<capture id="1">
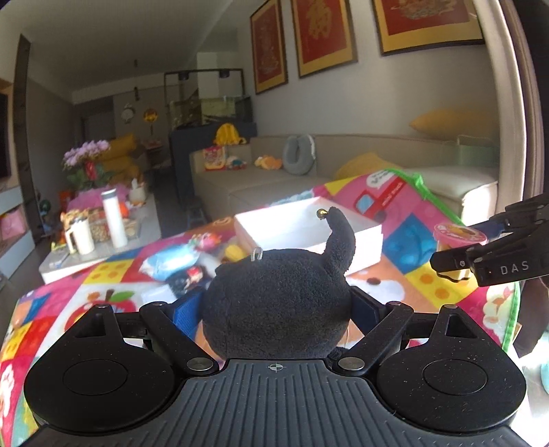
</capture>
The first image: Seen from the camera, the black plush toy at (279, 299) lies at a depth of twelve centimetres.
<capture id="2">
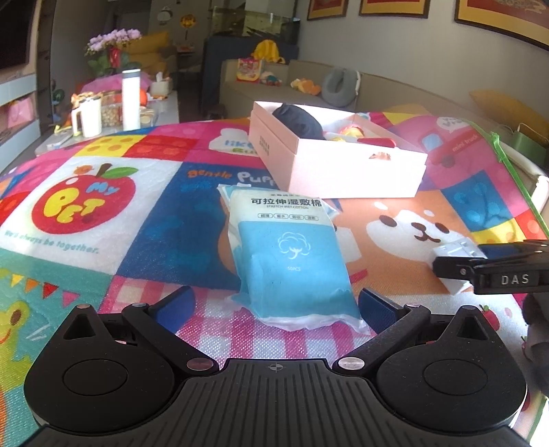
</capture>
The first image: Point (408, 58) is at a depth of one hundred seven centimetres.
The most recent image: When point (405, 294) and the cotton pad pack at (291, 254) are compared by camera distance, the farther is point (405, 294).
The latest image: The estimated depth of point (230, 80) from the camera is two hundred six centimetres.
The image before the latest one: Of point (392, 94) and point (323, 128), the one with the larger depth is point (323, 128).
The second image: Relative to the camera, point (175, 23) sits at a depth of three hundred ninety-nine centimetres.
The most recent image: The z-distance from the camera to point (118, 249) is eighteen centimetres.
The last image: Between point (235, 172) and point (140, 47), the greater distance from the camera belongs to point (140, 47).
